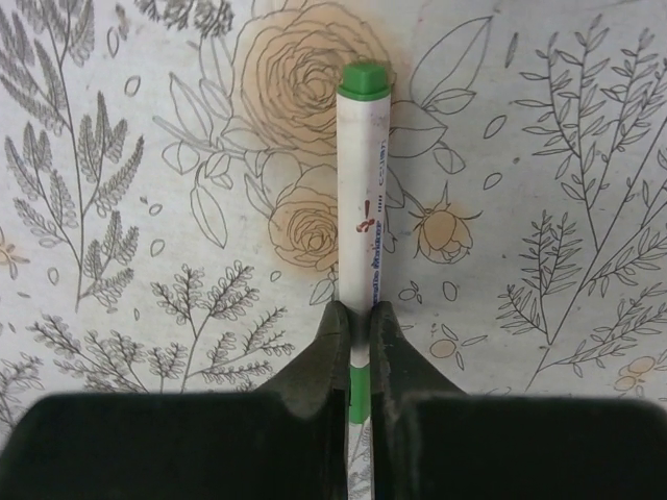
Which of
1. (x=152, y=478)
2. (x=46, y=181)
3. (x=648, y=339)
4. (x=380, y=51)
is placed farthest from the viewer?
(x=648, y=339)

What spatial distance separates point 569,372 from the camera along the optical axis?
0.164 meters

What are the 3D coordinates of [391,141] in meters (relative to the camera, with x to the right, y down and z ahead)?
(0.016, -0.029, 0.121)

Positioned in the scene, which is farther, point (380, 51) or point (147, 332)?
point (147, 332)

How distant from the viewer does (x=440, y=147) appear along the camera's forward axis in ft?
0.397

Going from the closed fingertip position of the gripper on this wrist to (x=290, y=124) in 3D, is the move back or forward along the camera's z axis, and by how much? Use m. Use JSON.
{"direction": "back", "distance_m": 0.029}

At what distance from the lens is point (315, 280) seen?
0.146m

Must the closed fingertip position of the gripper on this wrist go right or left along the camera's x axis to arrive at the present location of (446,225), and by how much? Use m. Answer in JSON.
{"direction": "right", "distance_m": 0.025}

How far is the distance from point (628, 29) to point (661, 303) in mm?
93

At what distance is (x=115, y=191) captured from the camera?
5.20 inches

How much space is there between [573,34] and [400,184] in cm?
5.6

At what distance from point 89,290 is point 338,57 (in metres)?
0.108

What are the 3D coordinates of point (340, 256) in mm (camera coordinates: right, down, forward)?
(2, 2, 133)

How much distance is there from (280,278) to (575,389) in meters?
0.122

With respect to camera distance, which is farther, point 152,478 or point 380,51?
point 380,51

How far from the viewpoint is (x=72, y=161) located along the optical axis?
128mm

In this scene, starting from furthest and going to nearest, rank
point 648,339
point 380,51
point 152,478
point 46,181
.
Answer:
1. point 648,339
2. point 46,181
3. point 380,51
4. point 152,478

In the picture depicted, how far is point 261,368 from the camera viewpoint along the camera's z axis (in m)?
0.167

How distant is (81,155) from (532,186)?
0.126 metres

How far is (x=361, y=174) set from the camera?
0.115 metres

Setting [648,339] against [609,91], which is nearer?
[609,91]

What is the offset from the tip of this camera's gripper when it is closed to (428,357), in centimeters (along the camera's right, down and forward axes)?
(2.5, 1.9, 1.3)

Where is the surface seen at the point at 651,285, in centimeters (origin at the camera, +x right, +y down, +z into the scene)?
(10.6, 1.2, 14.2)

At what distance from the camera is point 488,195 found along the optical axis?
0.128 m

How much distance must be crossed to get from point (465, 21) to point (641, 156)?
6.3 centimetres

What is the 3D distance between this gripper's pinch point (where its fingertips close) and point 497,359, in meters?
0.057

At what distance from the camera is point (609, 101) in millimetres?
113
